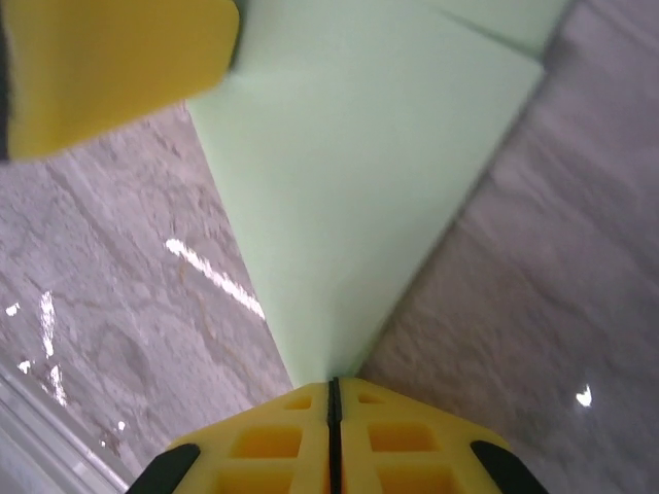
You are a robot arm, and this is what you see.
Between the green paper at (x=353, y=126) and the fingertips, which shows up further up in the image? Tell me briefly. In the image, the green paper at (x=353, y=126) appears further up.
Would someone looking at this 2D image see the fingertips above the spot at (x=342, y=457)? Yes.
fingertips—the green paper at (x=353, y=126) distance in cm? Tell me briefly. The distance from the fingertips to the green paper at (x=353, y=126) is 6.1 cm.
